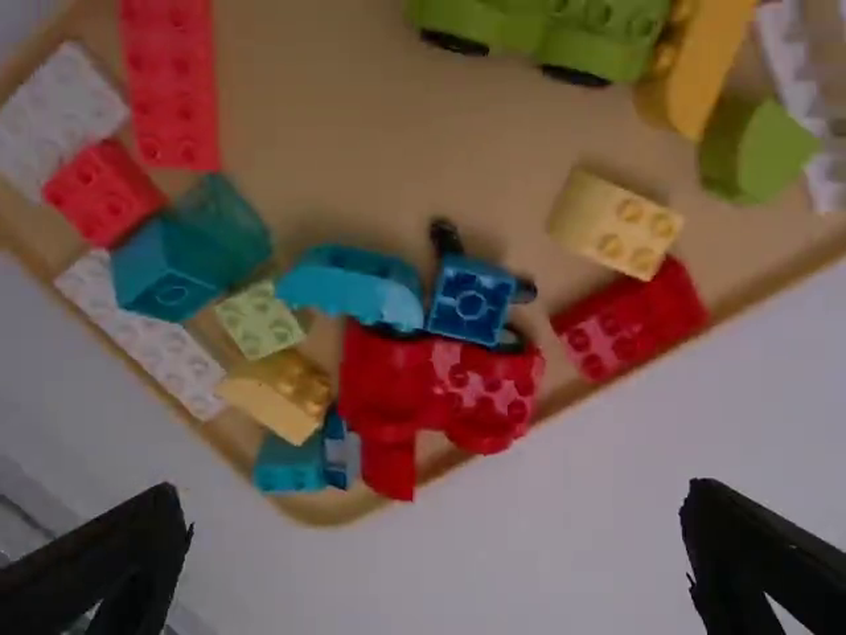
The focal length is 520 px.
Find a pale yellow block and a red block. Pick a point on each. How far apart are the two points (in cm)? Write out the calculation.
Pale yellow block: pixel (617, 222), depth ≈ 22.0 cm
Red block: pixel (631, 322), depth ≈ 23.5 cm
Difference across the image ≈ 4.4 cm
Depth difference = 23.5 − 22.0 = 1.5 cm
Straight-line distance = √(difference across the image² + depth difference²) = √(4.4² + 1.5²) = 4.6 cm
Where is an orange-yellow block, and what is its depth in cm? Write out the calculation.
Location: (699, 64)
Edge pixels: (660, 41), (727, 72)
Size in pixels = √((727 − 660)² + (72 − 41)²) = 74 px
Physical size ≈ 2.7 cm
Distance = focal length × physical size ÷ size in pixels = 520 × 2.7 ÷ 74 = 19.0 cm
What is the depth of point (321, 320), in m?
0.254
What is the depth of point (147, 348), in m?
0.254
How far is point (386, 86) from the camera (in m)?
0.214
